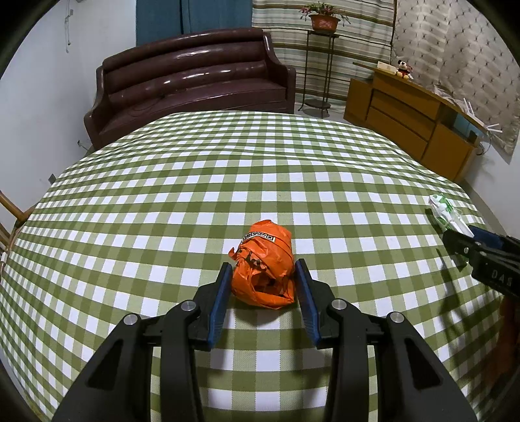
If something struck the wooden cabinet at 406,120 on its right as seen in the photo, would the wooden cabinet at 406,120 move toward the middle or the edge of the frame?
The middle

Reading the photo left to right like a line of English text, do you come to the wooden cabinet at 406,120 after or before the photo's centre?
After

